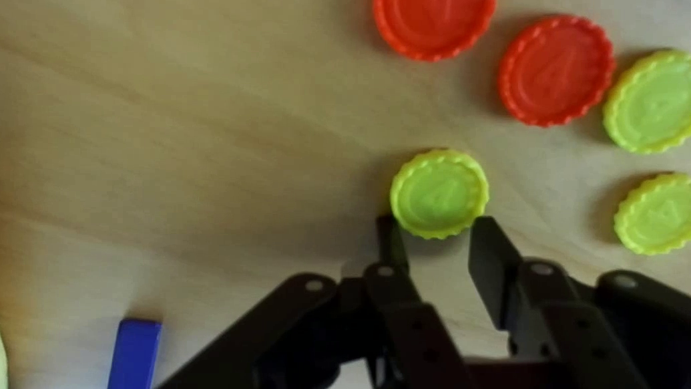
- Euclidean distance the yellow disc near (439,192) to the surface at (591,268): 0.08m
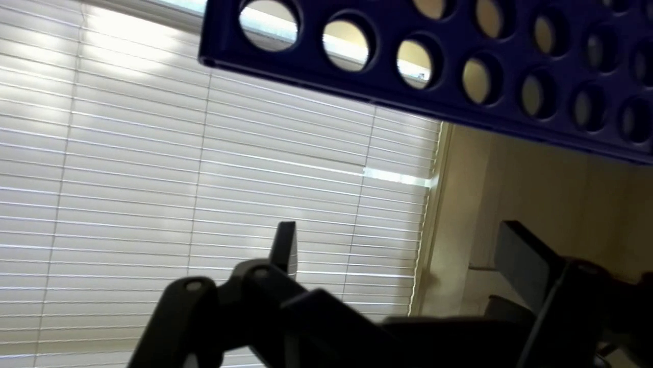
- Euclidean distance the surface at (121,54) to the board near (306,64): 0.57m
